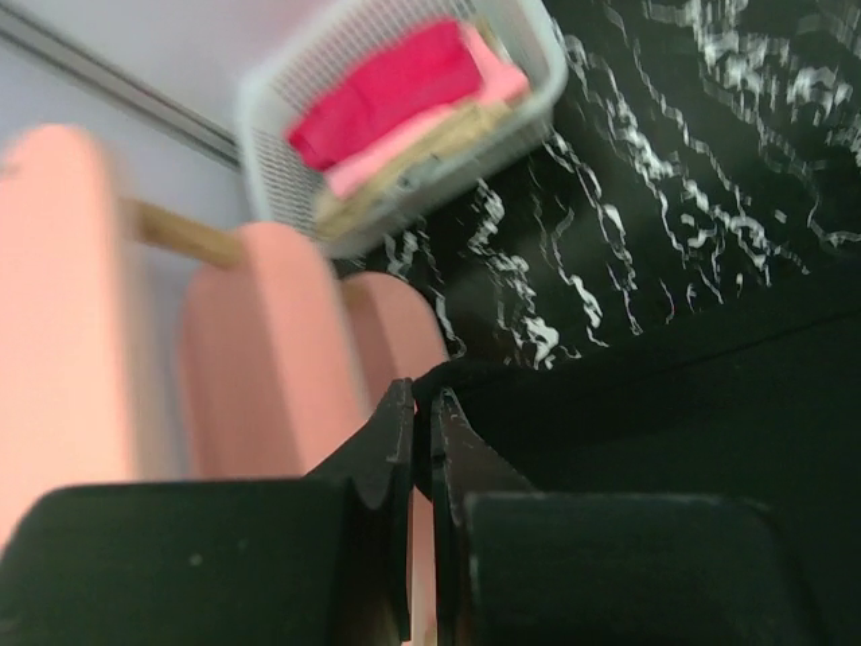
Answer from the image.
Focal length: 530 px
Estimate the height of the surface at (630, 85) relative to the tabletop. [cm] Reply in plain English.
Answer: Measured up from the tabletop, the surface at (630, 85) is at 0.0 cm.
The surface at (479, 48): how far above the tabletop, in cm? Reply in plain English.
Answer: The surface at (479, 48) is 5.5 cm above the tabletop.
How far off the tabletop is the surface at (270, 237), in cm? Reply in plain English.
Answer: The surface at (270, 237) is 19.2 cm above the tabletop.
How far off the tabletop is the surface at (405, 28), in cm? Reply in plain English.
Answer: The surface at (405, 28) is 5.0 cm above the tabletop.
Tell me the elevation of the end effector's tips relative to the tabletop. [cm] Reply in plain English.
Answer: To bring its tips level with the tabletop, the hand must descend 35.9 cm.
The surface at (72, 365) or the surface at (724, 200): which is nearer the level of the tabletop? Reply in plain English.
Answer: The one that's lower is the surface at (724, 200).
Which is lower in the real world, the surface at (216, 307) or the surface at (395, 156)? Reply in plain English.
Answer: The one that's lower is the surface at (395, 156).
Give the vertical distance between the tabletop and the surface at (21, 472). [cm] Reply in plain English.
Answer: The surface at (21, 472) is 36.8 cm above the tabletop.
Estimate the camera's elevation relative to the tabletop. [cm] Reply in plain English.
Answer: The camera is 49.0 cm above the tabletop.
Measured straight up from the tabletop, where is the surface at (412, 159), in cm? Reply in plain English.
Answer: Measured up from the tabletop, the surface at (412, 159) is at 12.1 cm.
